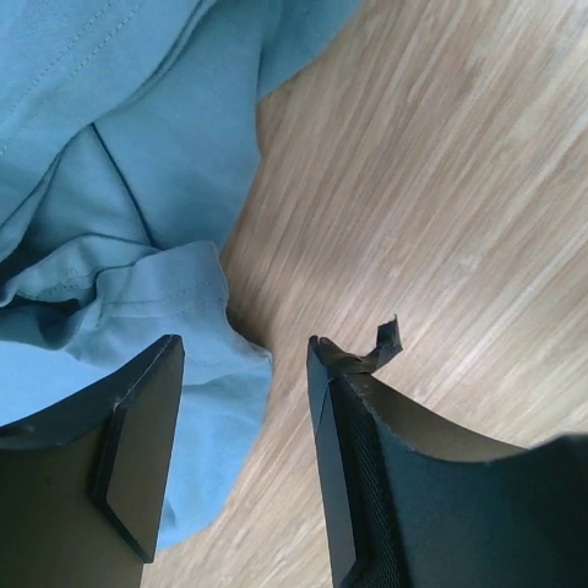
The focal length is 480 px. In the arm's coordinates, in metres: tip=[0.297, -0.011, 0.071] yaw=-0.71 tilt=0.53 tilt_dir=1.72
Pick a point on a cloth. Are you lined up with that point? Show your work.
Cloth: pixel (101, 164)
Spot straight below the gripper: (305, 268)
Gap right in the picture ≈ -0.085 m
Gap up in the picture ≈ 0.035 m
Picture right, in the arm's axes = (cos(yaw), sin(yaw)) = (cos(-0.71), sin(-0.71)) = (0.758, -0.652)
Picture up, in the arm's axes = (-sin(yaw), cos(yaw)) = (0.652, 0.758)
Move = gap right × picture right + gap up × picture up = -0.085 × (0.758, -0.652) + 0.035 × (0.652, 0.758) = (-0.042, 0.082) m
Target = tip + move = (0.297, -0.011) + (-0.042, 0.082) = (0.255, 0.071) m
Distance to move = √((-0.042)² + 0.082²) = 0.092 m
Lined up (within 0.02 m)? 0.092 ≥ 0.02, so no
